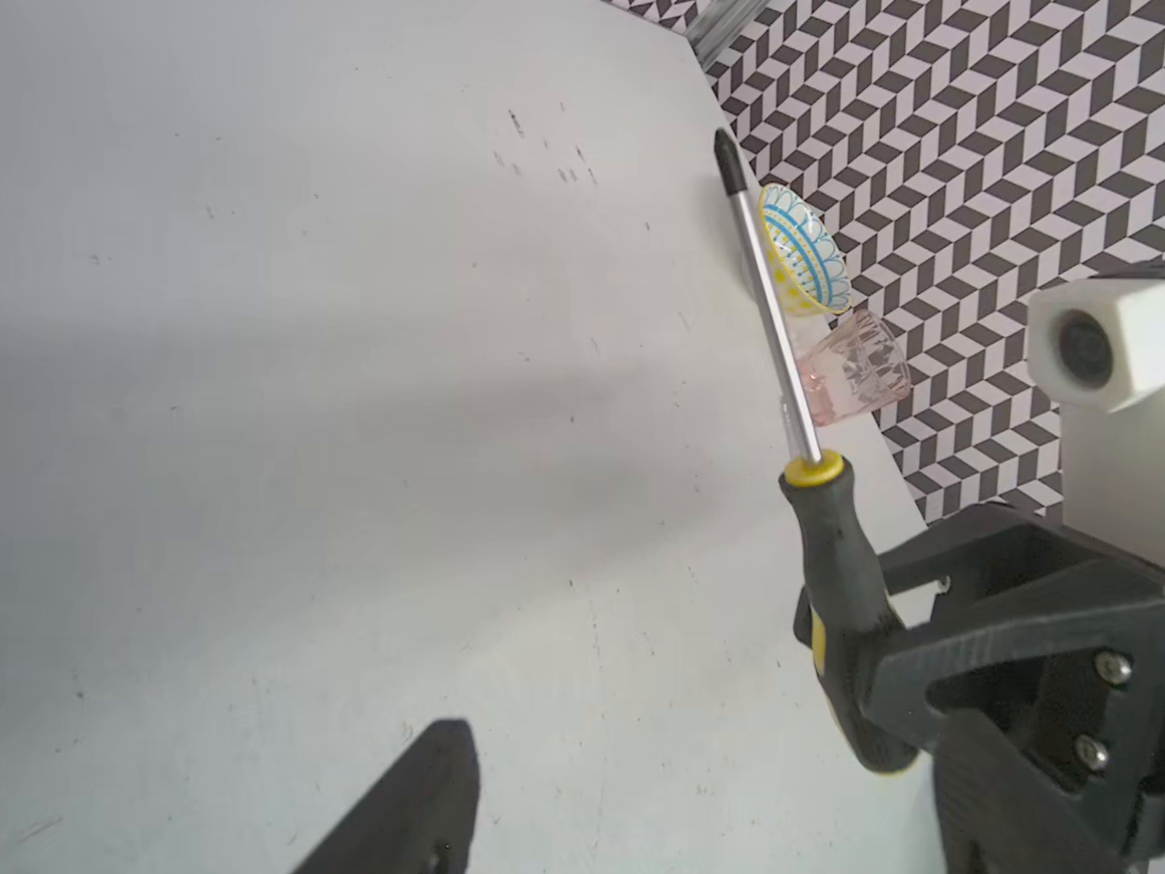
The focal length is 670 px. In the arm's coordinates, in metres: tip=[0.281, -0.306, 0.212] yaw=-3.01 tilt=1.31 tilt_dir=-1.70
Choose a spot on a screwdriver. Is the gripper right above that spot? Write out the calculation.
Screwdriver: at (854, 614)
Where the gripper would land: (216, 870)
Offset right in the image ≈ 0.078 m
Offset up in the image ≈ 0.039 m
Image right, in the arm's axes = (cos(yaw), sin(yaw)) = (cos(-3.01), sin(-3.01)) = (-0.991, -0.131)
Image up, in the arm's axes = (-sin(yaw), cos(yaw)) = (0.131, -0.991)
Move = offset right × image right + offset up × image up = 0.078 × (-0.991, -0.131) + 0.039 × (0.131, -0.991) = (-0.072, -0.049) m
Goal = tip + move = (0.281, -0.306) + (-0.072, -0.049) = (0.209, -0.355) m
Length of the move = √((-0.072)² + (-0.049)²) = 0.087 m
Lined up (within 0.02 m)? 0.087 ≥ 0.02, so no
